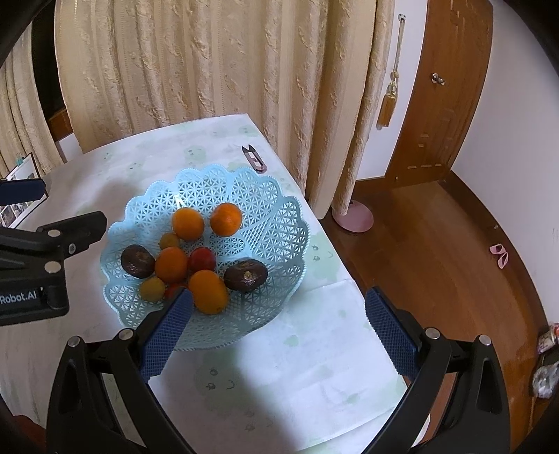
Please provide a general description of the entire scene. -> A pale table stands in a room with a brown floor, and a light blue bowl on it holds an assortment of orange, red, brown and dark rounded items. Beige curtains hang behind the table, and a brown door is visible in the background. Black gripper parts extend into the view from the left side and the bottom.
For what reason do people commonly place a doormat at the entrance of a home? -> People commonly place a doormat there so that dirt and moisture may be wiped from shoes before entering.
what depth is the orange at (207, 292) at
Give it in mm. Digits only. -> 173
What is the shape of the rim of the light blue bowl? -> The rim is round with a wavy, scalloped edge.
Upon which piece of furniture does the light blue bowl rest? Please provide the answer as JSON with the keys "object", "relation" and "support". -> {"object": "light blue bowl", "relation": "on", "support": "table"}
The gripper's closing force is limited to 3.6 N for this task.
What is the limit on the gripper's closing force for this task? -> The closing force is limited to 3.6 N.
